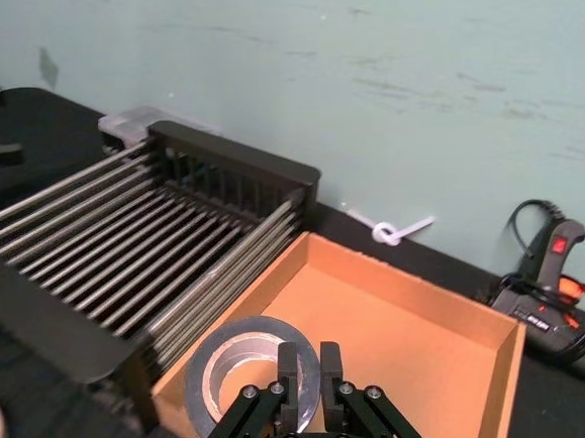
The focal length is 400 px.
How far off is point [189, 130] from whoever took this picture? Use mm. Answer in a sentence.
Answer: Judging by eye, point [189, 130] is 452 mm from the camera.
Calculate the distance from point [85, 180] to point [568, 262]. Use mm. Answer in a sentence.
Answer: The segment joining point [85, 180] and point [568, 262] has a length of 466 mm.
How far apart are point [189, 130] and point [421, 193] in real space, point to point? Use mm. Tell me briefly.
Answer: Straight-line distance, point [189, 130] to point [421, 193]: 264 mm.
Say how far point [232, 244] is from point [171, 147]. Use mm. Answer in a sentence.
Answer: Going straight from point [232, 244] to point [171, 147] covers 134 mm.
